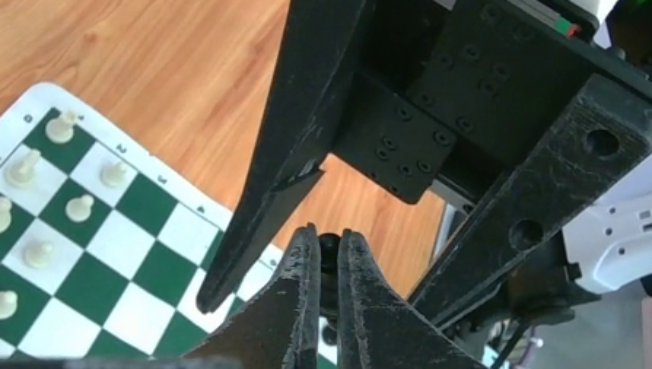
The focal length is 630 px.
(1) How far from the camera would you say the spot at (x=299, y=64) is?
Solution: 17.8 cm.
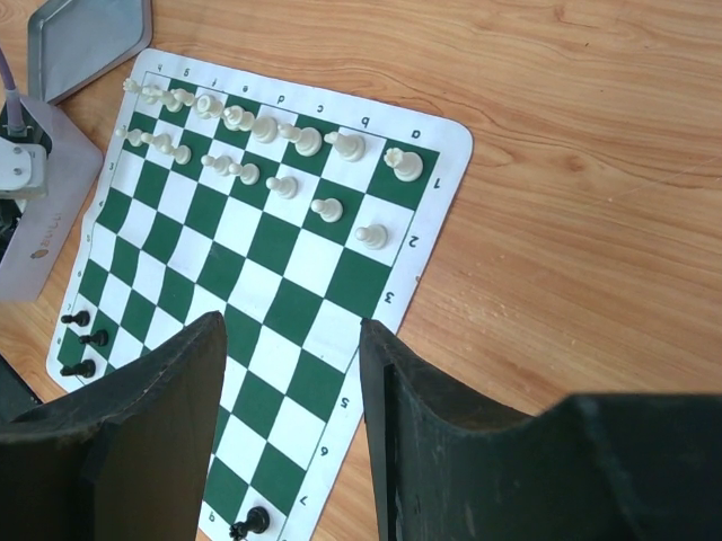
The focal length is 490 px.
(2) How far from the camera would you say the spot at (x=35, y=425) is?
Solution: 6.3 cm.
